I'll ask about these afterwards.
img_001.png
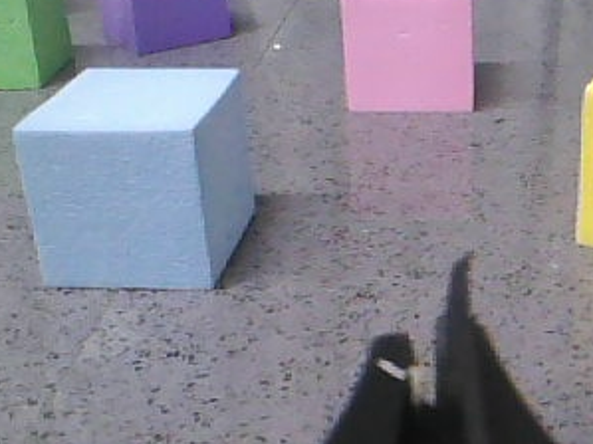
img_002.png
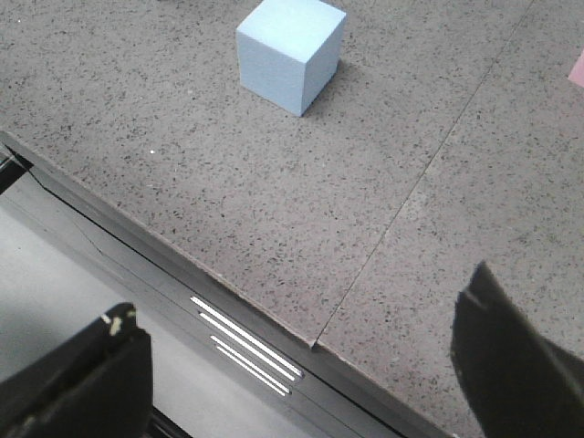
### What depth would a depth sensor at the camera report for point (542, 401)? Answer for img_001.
about 26.8 centimetres

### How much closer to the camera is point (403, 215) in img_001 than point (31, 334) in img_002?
70.8 centimetres

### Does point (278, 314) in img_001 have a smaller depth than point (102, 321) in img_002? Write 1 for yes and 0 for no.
0

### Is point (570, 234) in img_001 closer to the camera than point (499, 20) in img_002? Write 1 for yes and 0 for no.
1

